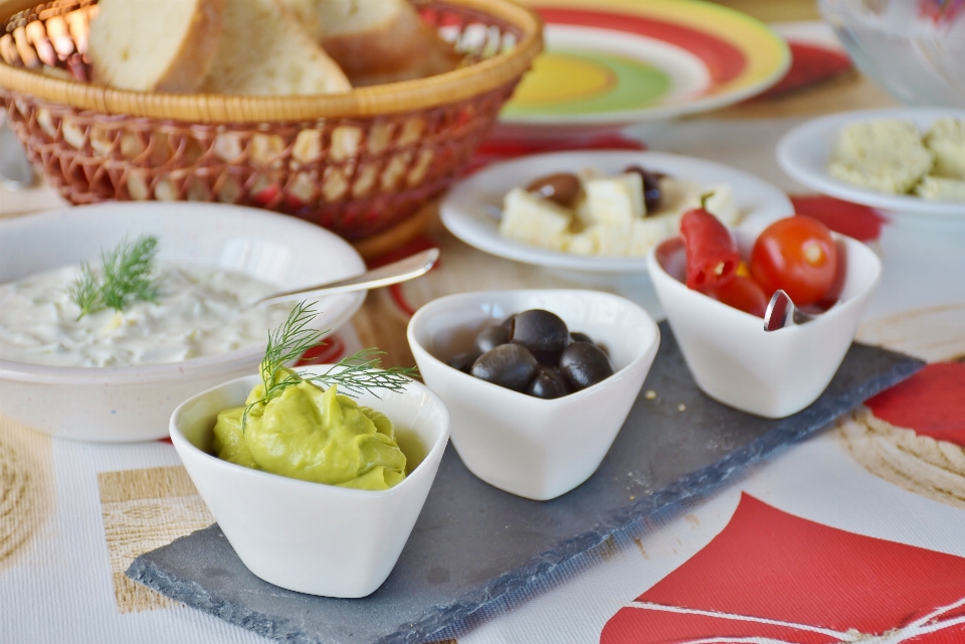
The distance from the dill sprig seen at [338, 374] to the square white bowl seen at [311, 510] is 2 inches.
The length of the white round plate seen at [507, 175] is about 6 inches.
A gripper closing on the square white bowl seen at [311, 510] needs an opening of about 3 inches.
Measured across, the white bowl of olives seen at [535, 380] comes to 3 inches.
